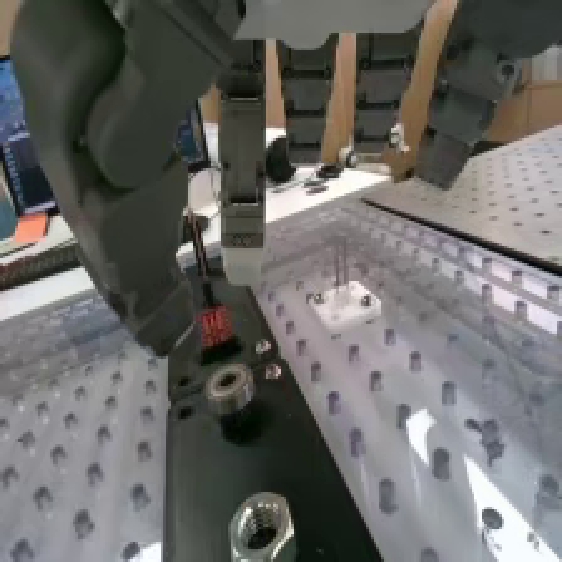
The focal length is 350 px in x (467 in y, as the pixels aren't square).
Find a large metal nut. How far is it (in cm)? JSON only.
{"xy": [262, 530], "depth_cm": 10.9}
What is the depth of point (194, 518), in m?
0.130
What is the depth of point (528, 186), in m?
0.359
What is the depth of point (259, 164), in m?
0.134
